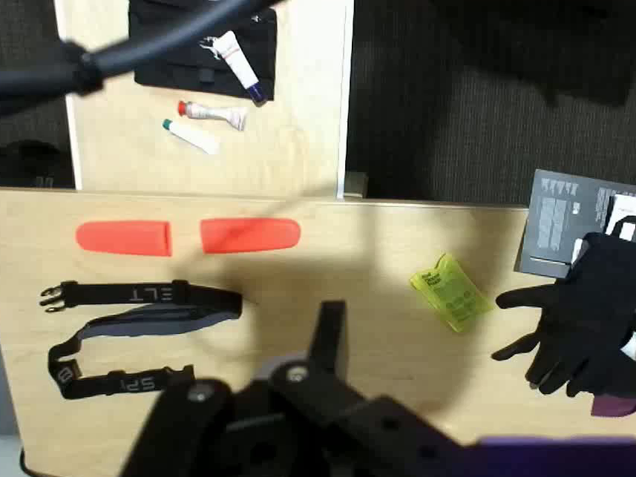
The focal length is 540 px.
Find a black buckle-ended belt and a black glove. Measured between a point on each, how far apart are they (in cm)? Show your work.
Black buckle-ended belt: at (186, 308), depth ≈ 67.8 cm
Black glove: at (588, 303), depth ≈ 65.8 cm
Offset across the image ≈ 49.3 cm
Depth offset = 67.8 - 65.8 = 2.0 cm
Total distance = √(offset across the image² + depth offset²) = √(49.3² + 2.0²) = 49.3 cm
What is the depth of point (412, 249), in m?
0.676
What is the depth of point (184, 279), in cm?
67.8
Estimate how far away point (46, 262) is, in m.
0.662
